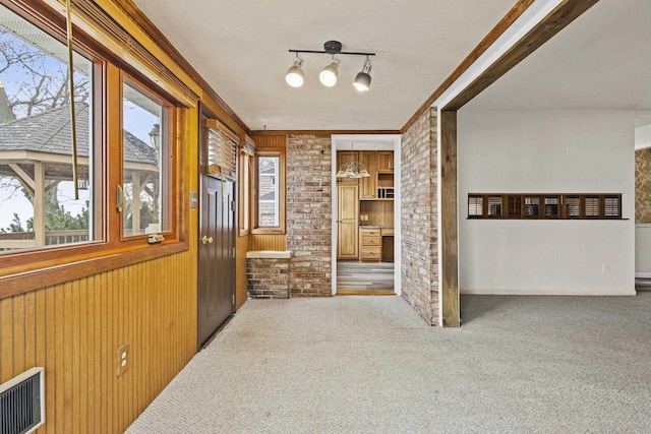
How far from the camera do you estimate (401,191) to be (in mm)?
4953

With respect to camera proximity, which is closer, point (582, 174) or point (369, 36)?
point (369, 36)

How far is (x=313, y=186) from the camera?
16.1 ft

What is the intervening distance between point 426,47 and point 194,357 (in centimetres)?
298

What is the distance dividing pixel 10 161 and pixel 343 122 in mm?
3637

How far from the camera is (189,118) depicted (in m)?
2.80

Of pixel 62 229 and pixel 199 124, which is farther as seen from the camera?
pixel 199 124

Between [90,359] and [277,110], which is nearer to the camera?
[90,359]

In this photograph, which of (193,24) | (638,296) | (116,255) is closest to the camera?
(116,255)

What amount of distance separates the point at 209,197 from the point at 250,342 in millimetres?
1385

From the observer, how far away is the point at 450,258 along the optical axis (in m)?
3.50

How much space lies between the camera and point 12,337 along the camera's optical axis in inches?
46.9

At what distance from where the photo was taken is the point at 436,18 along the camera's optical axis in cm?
203

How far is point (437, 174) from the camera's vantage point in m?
3.57

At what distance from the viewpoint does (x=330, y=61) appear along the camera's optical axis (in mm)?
2648

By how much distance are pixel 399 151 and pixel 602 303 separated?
3.30m

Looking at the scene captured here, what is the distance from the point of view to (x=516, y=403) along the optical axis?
6.88 ft

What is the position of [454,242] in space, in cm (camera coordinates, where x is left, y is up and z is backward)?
(-134, -26, -351)

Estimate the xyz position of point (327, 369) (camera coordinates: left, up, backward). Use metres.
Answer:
(-0.01, -1.15, -2.54)

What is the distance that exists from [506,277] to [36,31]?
17.7 ft

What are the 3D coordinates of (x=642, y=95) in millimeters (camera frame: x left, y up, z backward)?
(-3773, 1453, -4016)

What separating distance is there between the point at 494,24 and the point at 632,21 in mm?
1092

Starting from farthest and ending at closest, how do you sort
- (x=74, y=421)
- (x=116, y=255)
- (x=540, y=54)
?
(x=540, y=54), (x=116, y=255), (x=74, y=421)
